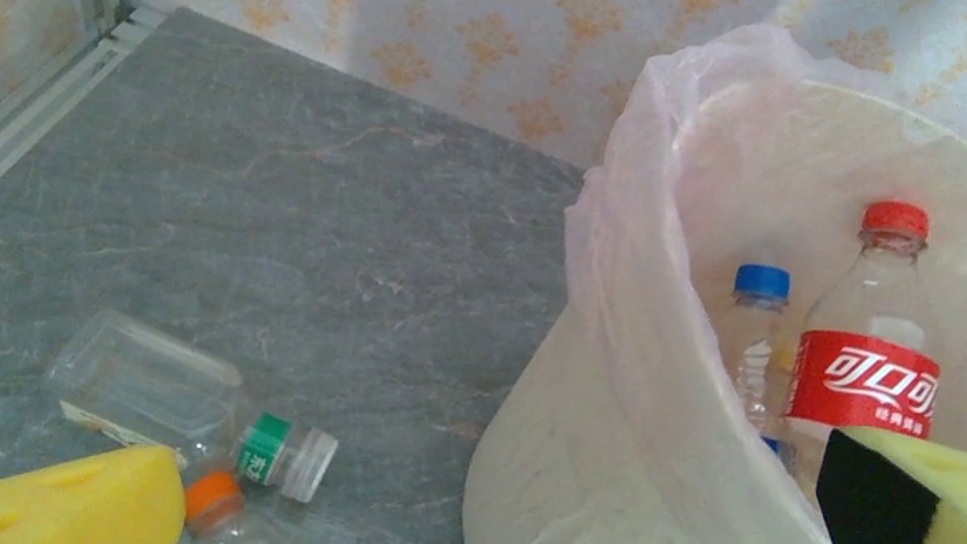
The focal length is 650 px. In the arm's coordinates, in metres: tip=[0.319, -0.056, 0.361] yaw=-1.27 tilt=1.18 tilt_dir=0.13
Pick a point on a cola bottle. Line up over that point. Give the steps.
Cola bottle: at (868, 362)
Going straight down, the gripper lands: below the image
Gap right in the image ≈ 0.223 m
Gap up in the image ≈ 0.109 m
Image right, in the arm's axes = (cos(yaw), sin(yaw)) = (cos(-1.27), sin(-1.27)) = (0.296, -0.955)
Image up, in the arm's axes = (-sin(yaw), cos(yaw)) = (0.955, 0.296)
Move = gap right × image right + gap up × image up = 0.223 × (0.296, -0.955) + 0.109 × (0.955, 0.296) = (0.170, -0.181) m
Goal = tip + move = (0.319, -0.056) + (0.170, -0.181) = (0.489, -0.237) m
Length of the move = √(0.170² + (-0.181)²) = 0.248 m
Lined up before the move (within 0.02 m)? 0.248 ≥ 0.02, so no
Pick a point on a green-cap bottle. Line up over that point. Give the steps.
Green-cap bottle: at (183, 403)
Going straight down, the gripper lands: below the image
Gap right in the image ≈ -0.079 m
Gap up in the image ≈ 0.124 m
Image right, in the arm's axes = (cos(yaw), sin(yaw)) = (cos(-1.27), sin(-1.27)) = (0.296, -0.955)
Image up, in the arm's axes = (-sin(yaw), cos(yaw)) = (0.955, 0.296)
Move = gap right × image right + gap up × image up = -0.079 × (0.296, -0.955) + 0.124 × (0.955, 0.296) = (0.095, 0.112) m
Goal = tip + move = (0.319, -0.056) + (0.095, 0.112) = (0.414, 0.056) m
Length of the move = √(0.095² + 0.112²) = 0.147 m
Lined up before the move (within 0.02 m)? 0.147 ≥ 0.02, so no
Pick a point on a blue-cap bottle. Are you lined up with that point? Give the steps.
Blue-cap bottle: at (760, 320)
Going straight down, the gripper lands: below the image
Gap right in the image ≈ 0.222 m
Gap up in the image ≈ 0.162 m
Image right, in the arm's axes = (cos(yaw), sin(yaw)) = (cos(-1.27), sin(-1.27)) = (0.296, -0.955)
Image up, in the arm's axes = (-sin(yaw), cos(yaw)) = (0.955, 0.296)
Move = gap right × image right + gap up × image up = 0.222 × (0.296, -0.955) + 0.162 × (0.955, 0.296) = (0.220, -0.164) m
Goal = tip + move = (0.319, -0.056) + (0.220, -0.164) = (0.539, -0.220) m
Length of the move = √(0.220² + (-0.164)²) = 0.274 m
Lined up (within 0.02 m)? 0.274 ≥ 0.02, so no
